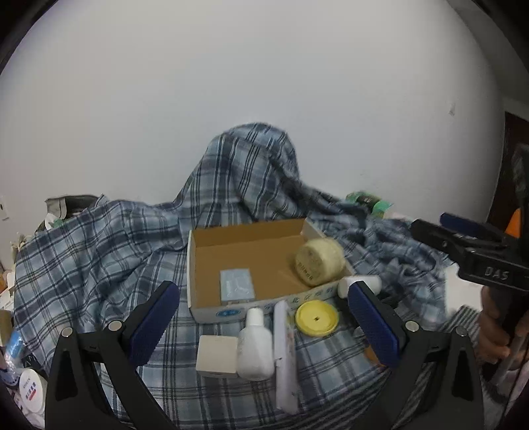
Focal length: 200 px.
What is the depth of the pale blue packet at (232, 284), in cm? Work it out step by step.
True size ≈ 4.8 cm
Opposite edges: (220, 285), (253, 284)
Apparent size = sqrt((253 - 220)^2 + (285 - 284)^2) = 33 px
Distance = focal length * true size / apparent size = 200 * 4.8 / 33 = 29.1 cm
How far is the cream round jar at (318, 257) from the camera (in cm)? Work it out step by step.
True size ≈ 6.7 cm
Opposite edges: (310, 240), (329, 281)
Apparent size = sqrt((329 - 310)^2 + (281 - 240)^2) = 45 px
Distance = focal length * true size / apparent size = 200 * 6.7 / 45 = 29.8 cm
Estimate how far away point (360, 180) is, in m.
0.629
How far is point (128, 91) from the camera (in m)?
0.319
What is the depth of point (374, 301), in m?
0.081
